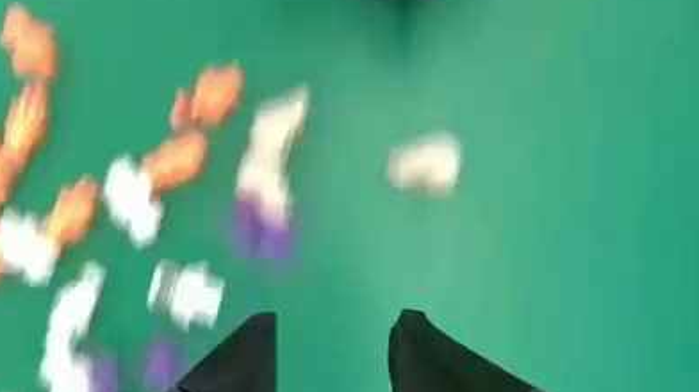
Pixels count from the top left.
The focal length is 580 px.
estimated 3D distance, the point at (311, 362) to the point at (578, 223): 0.140 m
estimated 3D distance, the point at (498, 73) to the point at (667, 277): 0.121 m
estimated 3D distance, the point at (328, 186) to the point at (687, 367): 0.179 m
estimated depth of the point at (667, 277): 0.278 m
